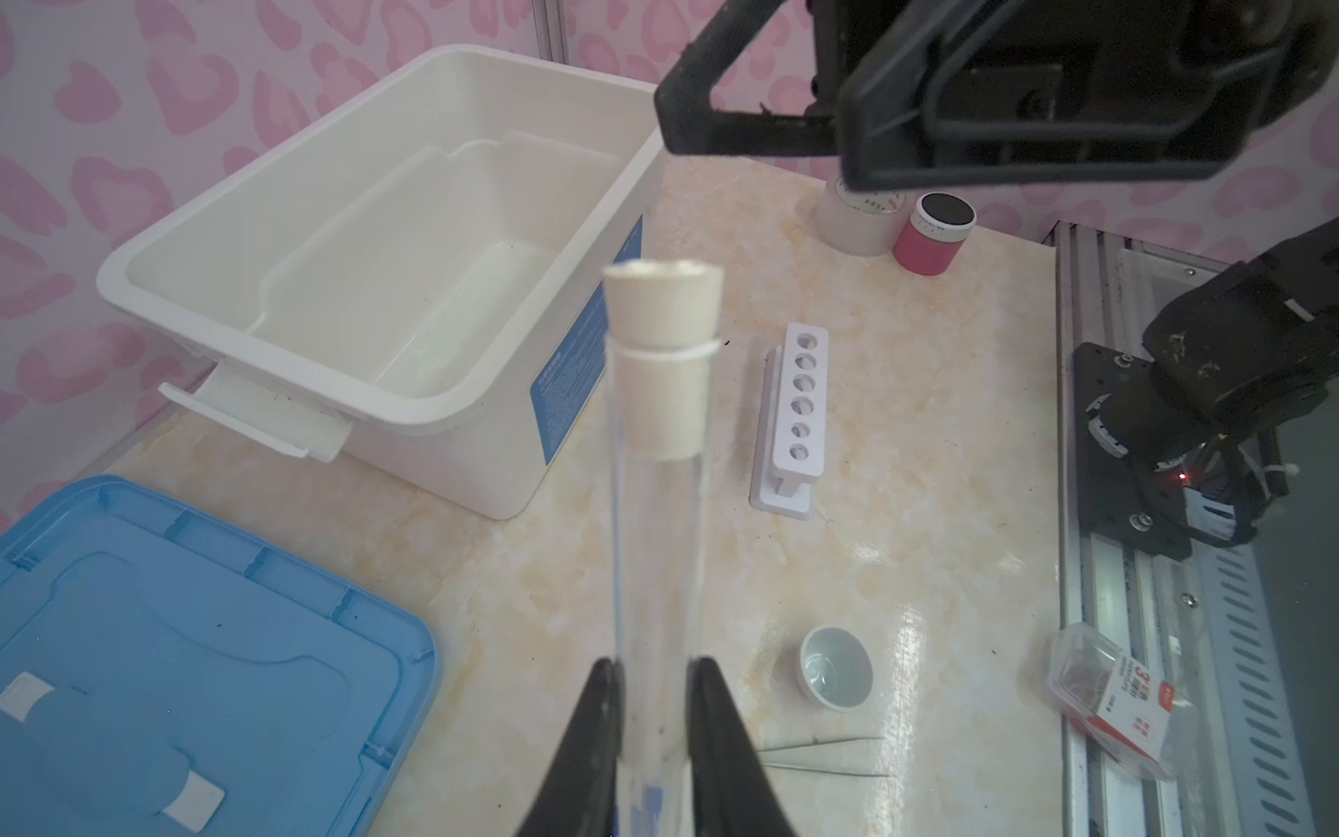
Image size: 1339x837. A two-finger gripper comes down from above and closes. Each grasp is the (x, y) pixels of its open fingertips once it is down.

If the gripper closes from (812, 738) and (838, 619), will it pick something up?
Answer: Yes

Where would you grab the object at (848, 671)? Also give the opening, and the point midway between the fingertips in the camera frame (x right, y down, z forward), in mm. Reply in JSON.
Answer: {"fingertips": [[796, 619], [848, 733]], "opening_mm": 65, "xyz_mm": [110, 154, 300]}

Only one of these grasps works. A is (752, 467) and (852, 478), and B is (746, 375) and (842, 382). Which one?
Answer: B

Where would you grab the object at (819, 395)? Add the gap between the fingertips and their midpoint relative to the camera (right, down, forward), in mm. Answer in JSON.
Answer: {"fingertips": [[743, 394], [841, 419]], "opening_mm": 83, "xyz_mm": [119, -8, 395]}

